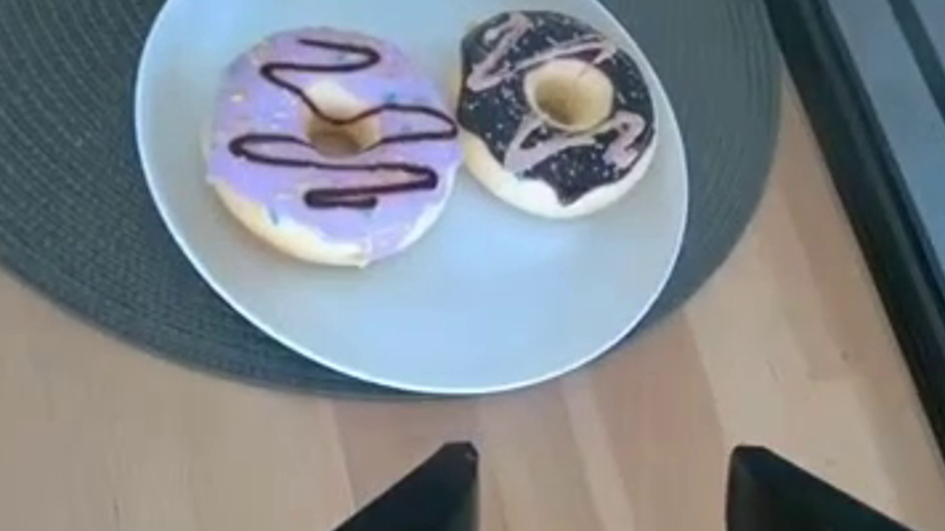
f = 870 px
> From the camera's view, does putting your hand on the left side of the pink donut near (x=335, y=205) and pushing move the pink donut near (x=335, y=205) toward the chocolate donut near (x=556, y=94)?
A: yes
B: no
A
> If things can only be pushed rightward in the camera's view, which of the pink donut near (x=335, y=205) or the chocolate donut near (x=556, y=94) should be pushed to widen the gap between them?
A: the pink donut
B: the chocolate donut
B
> If someone claimed the chocolate donut near (x=556, y=94) is smaller than the white plate near (x=508, y=298), would they be in error?
A: yes
B: no
B
